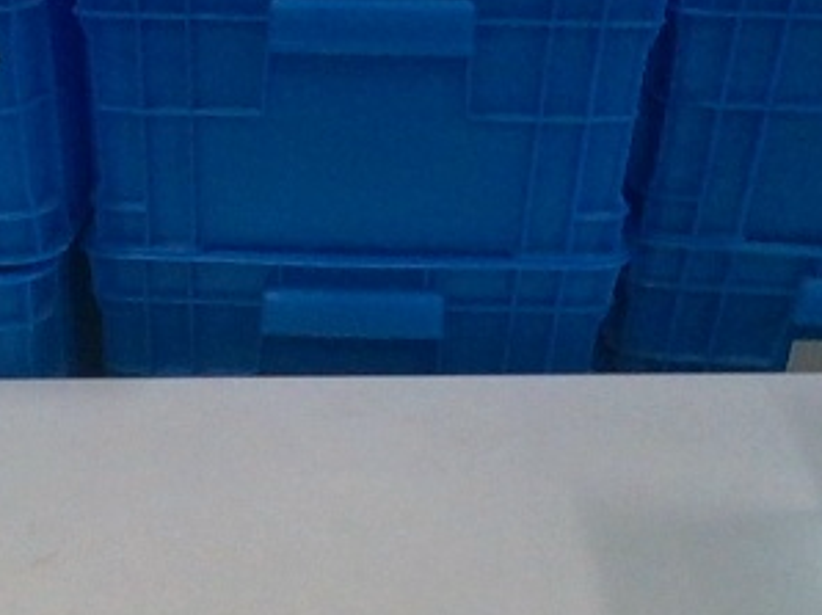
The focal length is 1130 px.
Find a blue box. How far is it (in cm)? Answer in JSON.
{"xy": [412, 92], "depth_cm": 59.6}
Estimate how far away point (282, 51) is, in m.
0.57
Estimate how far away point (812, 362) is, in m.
0.71
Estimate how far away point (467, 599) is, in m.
0.45
